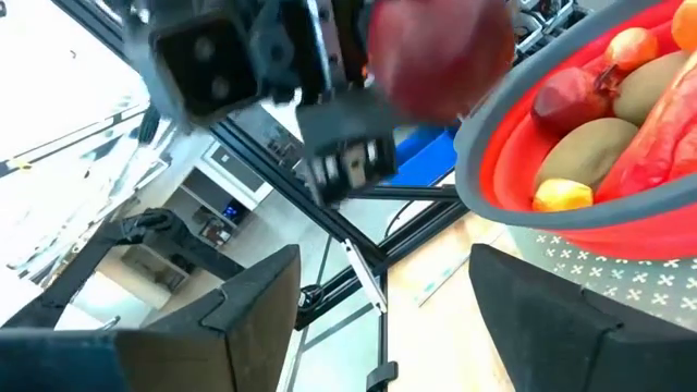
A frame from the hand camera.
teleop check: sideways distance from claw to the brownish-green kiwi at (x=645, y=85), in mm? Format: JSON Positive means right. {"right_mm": 164}
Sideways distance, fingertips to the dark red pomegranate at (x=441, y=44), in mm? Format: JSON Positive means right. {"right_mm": 16}
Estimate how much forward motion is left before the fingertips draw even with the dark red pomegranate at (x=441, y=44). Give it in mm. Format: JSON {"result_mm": 15}
